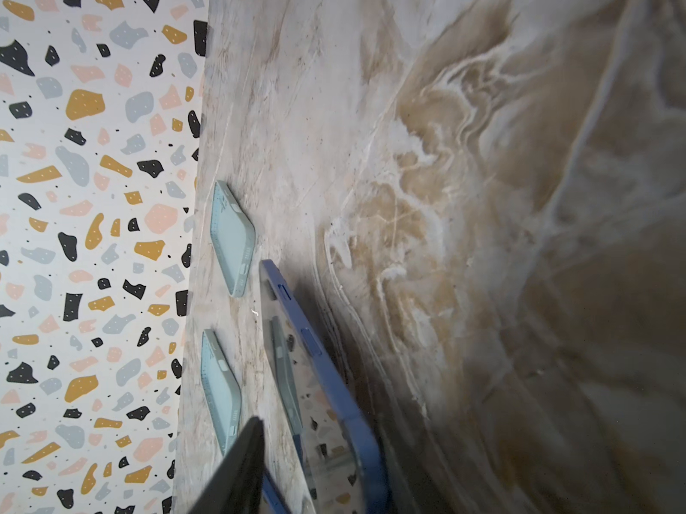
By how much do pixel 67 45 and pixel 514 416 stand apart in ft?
2.325

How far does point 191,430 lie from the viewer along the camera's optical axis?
471mm

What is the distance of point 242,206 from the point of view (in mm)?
291

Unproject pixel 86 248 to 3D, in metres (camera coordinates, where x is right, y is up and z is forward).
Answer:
(-0.480, 0.016, 0.497)

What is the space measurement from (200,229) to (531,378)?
50.7 cm

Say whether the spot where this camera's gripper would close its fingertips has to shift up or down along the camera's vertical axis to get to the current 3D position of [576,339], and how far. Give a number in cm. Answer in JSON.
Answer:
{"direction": "up", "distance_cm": 3.5}

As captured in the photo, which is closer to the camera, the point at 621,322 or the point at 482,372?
the point at 621,322

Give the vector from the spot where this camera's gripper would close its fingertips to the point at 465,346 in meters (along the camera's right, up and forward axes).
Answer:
(0.047, 0.027, 0.002)

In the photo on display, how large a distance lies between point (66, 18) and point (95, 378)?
60.0 centimetres

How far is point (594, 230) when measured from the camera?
73mm

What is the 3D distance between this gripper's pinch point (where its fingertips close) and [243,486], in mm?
33

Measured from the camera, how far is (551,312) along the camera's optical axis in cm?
7.8

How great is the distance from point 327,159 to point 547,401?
0.138 meters

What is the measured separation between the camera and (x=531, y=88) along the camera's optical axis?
85 mm

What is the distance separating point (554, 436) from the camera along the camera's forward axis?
2.97 inches

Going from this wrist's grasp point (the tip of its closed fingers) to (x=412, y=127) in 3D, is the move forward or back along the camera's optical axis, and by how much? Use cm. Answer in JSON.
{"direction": "forward", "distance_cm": 2.5}

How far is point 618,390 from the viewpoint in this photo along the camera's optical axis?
6.7cm

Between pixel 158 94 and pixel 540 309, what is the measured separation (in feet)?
2.179

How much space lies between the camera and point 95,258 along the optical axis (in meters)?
0.506

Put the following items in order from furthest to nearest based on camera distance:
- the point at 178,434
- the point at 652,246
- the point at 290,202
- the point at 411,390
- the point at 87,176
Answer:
the point at 178,434, the point at 87,176, the point at 290,202, the point at 411,390, the point at 652,246

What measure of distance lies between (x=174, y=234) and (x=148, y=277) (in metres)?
0.096

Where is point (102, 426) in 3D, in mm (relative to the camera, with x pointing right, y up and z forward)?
(-512, -336, 555)

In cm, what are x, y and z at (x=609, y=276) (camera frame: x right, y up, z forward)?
(5.9, -0.4, 7.0)

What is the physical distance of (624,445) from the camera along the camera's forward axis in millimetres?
66

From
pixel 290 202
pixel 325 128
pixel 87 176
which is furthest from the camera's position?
pixel 87 176

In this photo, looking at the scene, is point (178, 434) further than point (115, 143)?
Yes

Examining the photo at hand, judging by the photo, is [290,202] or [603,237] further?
[290,202]
